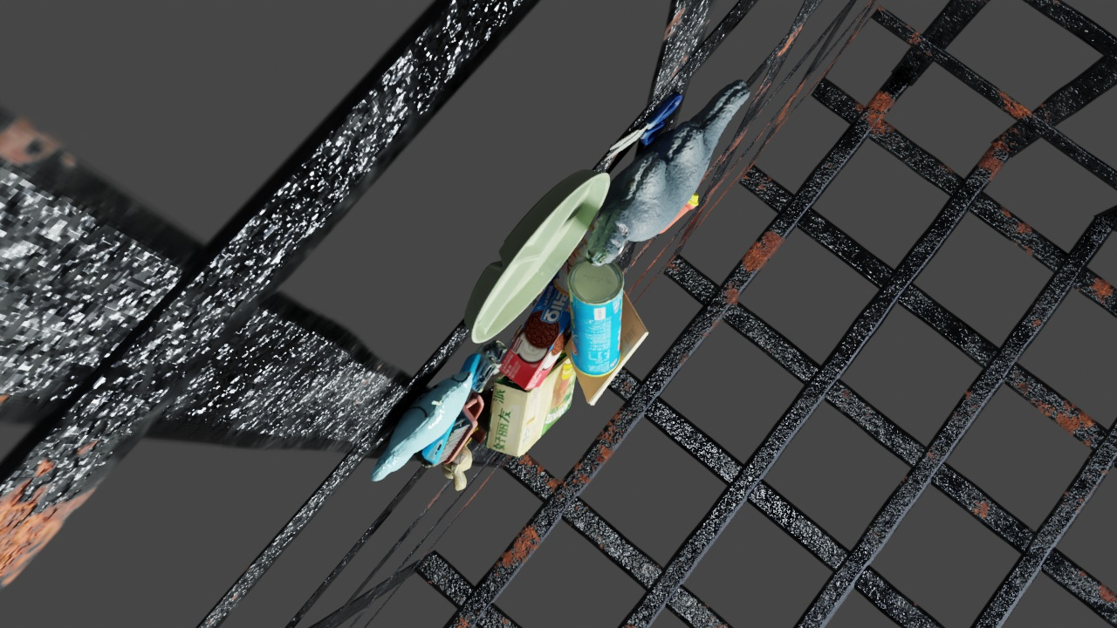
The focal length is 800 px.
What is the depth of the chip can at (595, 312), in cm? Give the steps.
Opposite edges: (595, 265), (595, 377)
Real size across the view ≈ 14.9 cm
Size in pixels = 377 - 265 = 112 px
Depth = focal length · real size / size in pixels = 800 · 14.9 / 112 = 106.4 cm
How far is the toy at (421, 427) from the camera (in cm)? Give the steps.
Opposite edges: (472, 374), (370, 476)
Real size across the view ≈ 16.6 cm
Size in pixels = √((472 - 370)² + (476 - 374)²) = 144 px
Depth = focal length · real size / size in pixels = 800 · 16.6 / 144 = 92.2 cm
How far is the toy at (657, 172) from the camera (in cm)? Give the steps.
Opposite edges: (584, 256), (749, 96)
Real size across the view ≈ 29.0 cm
Size in pixels = √((749 - 584)² + (256 - 96)²) = 230 px
Depth = focal length · real size / size in pixels = 800 · 29.0 / 230 = 100.9 cm
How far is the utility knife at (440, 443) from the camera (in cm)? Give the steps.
Opposite edges: (482, 352), (426, 465)
Real size across the view ≈ 15.6 cm
Size in pixels = √((482 - 426)² + (465 - 352)²) = 126 px
Depth = focal length · real size / size in pixels = 800 · 15.6 / 126 = 99.0 cm
